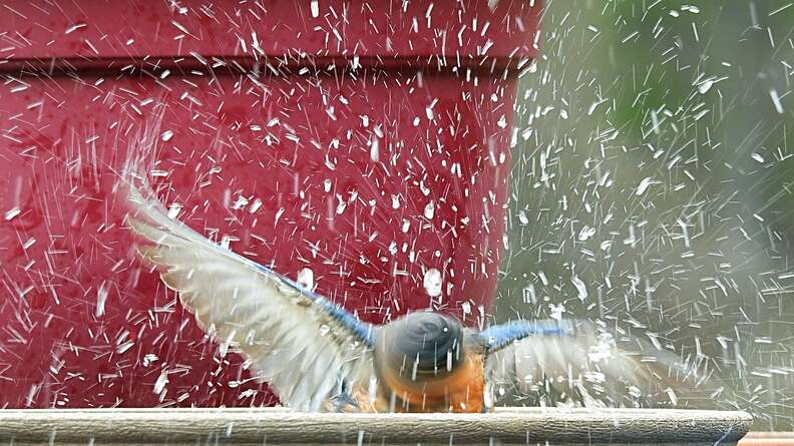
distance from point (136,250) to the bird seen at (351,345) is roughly 0.10 metres
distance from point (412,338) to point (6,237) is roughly 0.16 metres
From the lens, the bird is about 0.64 metres away.
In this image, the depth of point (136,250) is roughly 0.59 metres.
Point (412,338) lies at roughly 0.60 metres from the camera.
